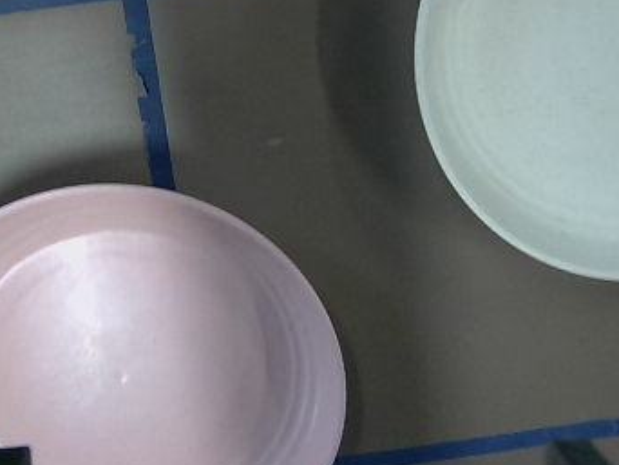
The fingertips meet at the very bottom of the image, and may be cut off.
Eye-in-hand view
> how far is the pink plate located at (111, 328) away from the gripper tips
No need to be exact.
Roughly 9 inches.
